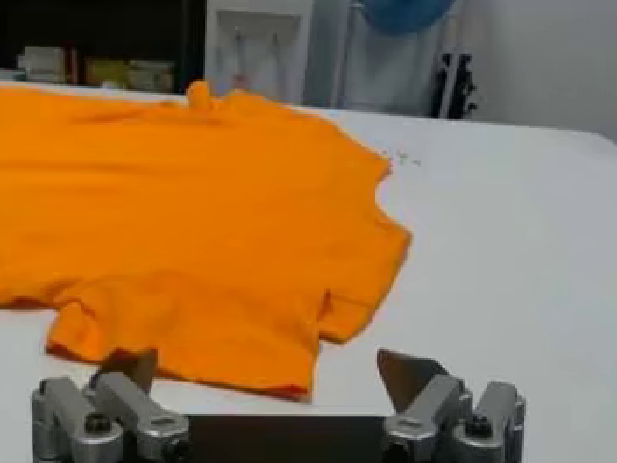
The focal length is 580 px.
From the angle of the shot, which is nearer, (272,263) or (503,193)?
(272,263)

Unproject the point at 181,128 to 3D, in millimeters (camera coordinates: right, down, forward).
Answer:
(-142, -114, 632)

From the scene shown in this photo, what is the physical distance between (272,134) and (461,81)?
4.784 ft

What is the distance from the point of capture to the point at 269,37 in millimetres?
1633

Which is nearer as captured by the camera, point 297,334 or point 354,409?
point 354,409

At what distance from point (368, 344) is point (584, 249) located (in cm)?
23.6

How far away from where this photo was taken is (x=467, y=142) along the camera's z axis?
0.698 metres

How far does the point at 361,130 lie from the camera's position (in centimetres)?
69.8

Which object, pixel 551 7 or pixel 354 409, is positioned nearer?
pixel 354 409

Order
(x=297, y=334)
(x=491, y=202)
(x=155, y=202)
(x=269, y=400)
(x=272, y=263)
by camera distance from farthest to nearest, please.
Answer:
(x=491, y=202)
(x=155, y=202)
(x=272, y=263)
(x=297, y=334)
(x=269, y=400)

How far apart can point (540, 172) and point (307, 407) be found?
44.1 centimetres

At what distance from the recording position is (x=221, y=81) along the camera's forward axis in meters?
1.690

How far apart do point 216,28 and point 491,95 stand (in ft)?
3.276

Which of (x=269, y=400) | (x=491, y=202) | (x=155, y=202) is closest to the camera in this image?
(x=269, y=400)

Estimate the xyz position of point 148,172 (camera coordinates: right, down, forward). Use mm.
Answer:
(-148, -54, 519)

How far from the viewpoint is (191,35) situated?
1.898 m

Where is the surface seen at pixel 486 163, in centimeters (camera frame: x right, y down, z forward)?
(18.7, -7.2, 64.2)

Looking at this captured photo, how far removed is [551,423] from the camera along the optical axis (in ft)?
1.008

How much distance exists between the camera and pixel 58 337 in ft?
0.975

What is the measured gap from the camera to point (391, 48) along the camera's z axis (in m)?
2.000

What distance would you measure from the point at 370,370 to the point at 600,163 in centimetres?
48.1

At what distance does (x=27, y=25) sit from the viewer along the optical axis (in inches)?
75.83

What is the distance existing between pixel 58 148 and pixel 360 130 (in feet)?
1.124
